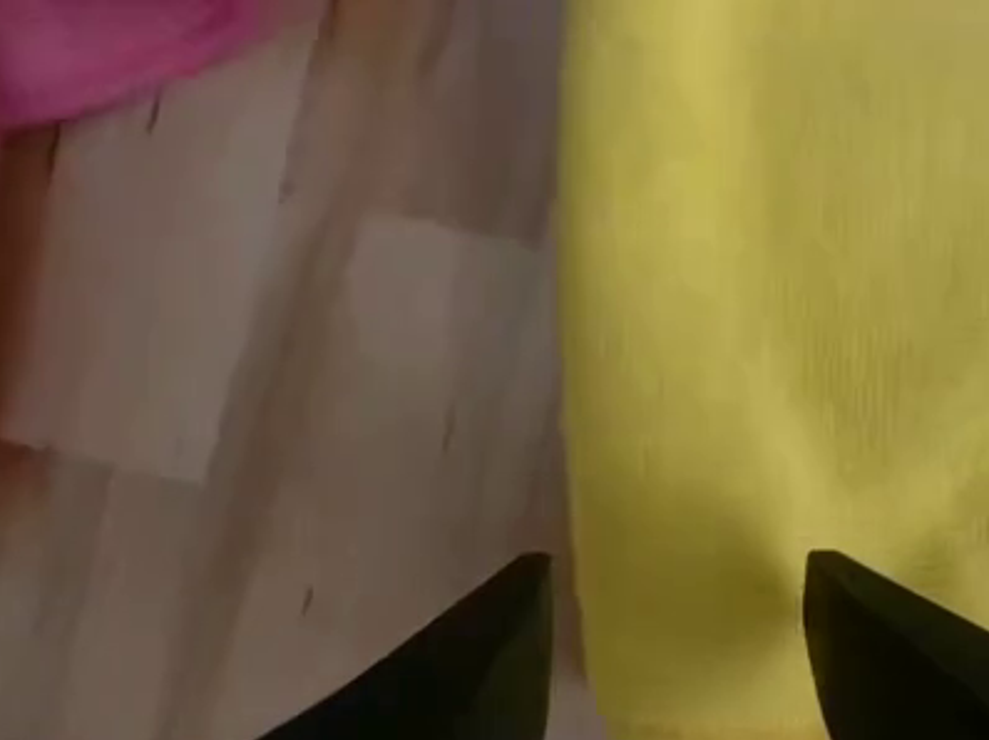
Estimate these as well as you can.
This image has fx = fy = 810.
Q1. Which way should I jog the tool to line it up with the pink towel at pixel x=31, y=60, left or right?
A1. left

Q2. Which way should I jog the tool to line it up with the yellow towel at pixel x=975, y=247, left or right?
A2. right

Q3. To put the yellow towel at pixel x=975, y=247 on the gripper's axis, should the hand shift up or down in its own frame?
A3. up

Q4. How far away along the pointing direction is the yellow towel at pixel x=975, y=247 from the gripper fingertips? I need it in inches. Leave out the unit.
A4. 1.6

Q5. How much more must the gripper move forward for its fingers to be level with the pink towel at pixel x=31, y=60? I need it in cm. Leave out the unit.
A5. 4.3

